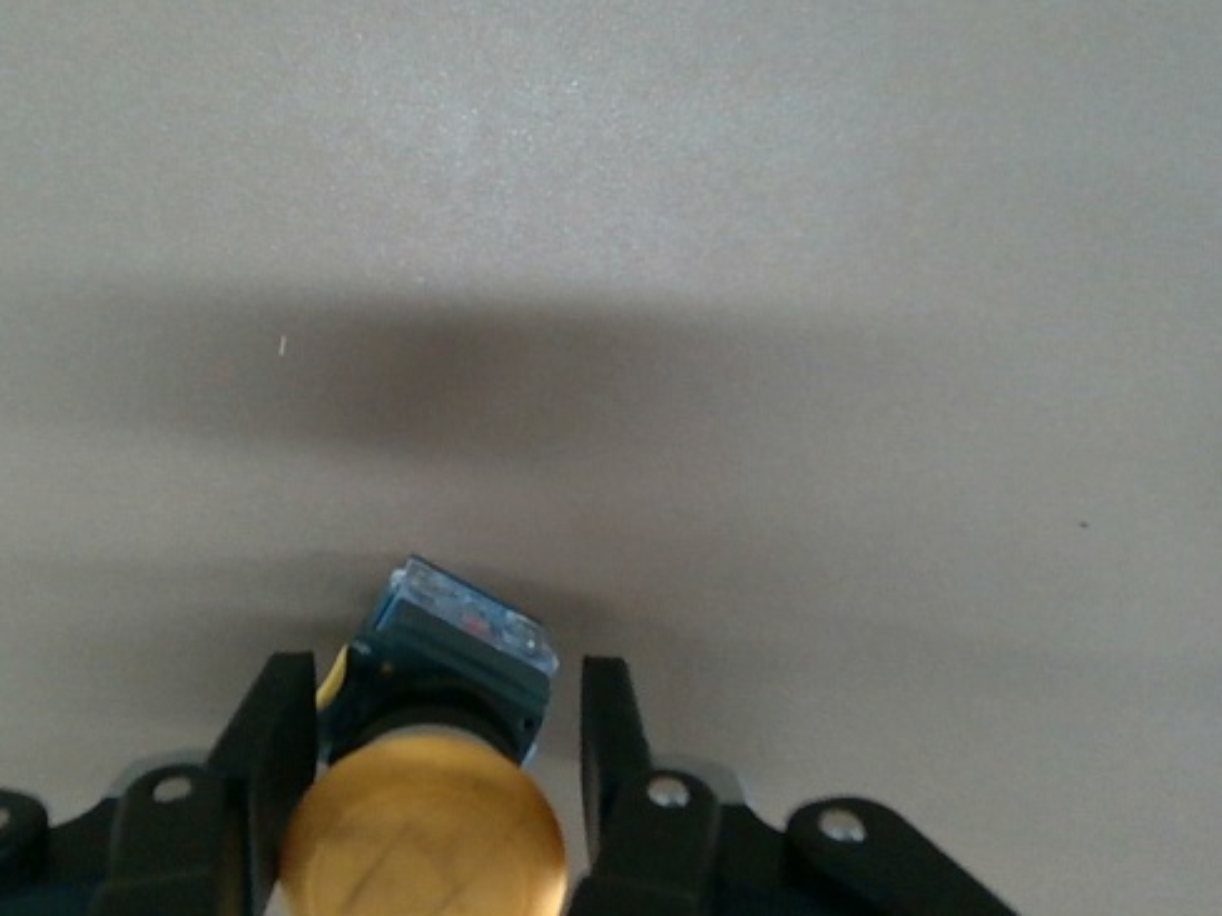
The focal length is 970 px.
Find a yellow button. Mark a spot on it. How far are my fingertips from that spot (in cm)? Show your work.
Where the fingertips would meet: at (454, 713), depth: about 16.4 cm
Yellow button: at (425, 844), depth: about 12.6 cm
Ahead = object depth - fingertip depth = 12.6 - 16.4 = -3.8 cm
Right of the fingertips: about -0.1 cm
Down from the fingertips: about 0.3 cm
Straight-line distance = sqrt(ahead^2 + right^2 + down^2) = sqrt((-3.8)^2 + (-0.1)^2 + 0.3^2) = 3.8 cm
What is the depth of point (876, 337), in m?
0.20
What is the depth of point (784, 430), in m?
0.20
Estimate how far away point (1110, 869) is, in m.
0.21
